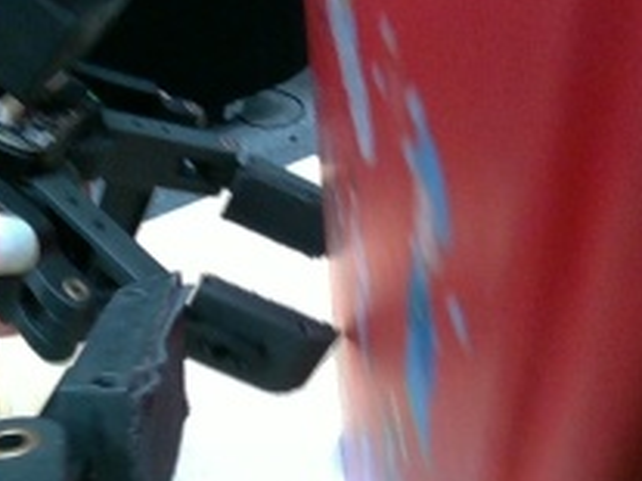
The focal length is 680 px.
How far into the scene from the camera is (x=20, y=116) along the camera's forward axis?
17.6 centimetres

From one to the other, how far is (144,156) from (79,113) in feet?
0.08

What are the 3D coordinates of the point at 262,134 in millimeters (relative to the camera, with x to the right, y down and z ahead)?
(-156, -271, 1760)

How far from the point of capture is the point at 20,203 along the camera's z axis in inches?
6.03

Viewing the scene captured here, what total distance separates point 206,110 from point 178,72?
0.15m

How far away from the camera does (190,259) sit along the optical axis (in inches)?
16.29

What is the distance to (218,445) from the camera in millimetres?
306

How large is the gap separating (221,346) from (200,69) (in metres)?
1.49

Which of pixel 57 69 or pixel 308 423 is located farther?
pixel 308 423

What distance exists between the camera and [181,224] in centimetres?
44.2

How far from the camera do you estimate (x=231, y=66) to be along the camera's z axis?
1637 millimetres

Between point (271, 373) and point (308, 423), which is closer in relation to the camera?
point (271, 373)

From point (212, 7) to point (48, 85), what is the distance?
139.2 cm

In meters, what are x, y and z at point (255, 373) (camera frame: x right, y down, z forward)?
(-0.017, 0.034, 0.169)

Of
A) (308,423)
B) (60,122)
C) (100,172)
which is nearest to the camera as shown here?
(60,122)

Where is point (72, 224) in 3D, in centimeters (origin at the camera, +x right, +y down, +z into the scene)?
(-6.1, -0.4, 16.2)

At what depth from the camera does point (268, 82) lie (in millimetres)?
1750

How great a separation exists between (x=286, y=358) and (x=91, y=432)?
0.10m

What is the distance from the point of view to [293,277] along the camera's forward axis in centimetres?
39.7

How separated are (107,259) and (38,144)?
0.04 metres

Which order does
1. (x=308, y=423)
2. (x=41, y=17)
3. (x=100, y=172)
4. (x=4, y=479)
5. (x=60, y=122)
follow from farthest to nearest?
(x=308, y=423), (x=100, y=172), (x=60, y=122), (x=41, y=17), (x=4, y=479)

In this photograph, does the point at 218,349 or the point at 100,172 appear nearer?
the point at 218,349

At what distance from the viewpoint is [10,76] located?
17.1 cm
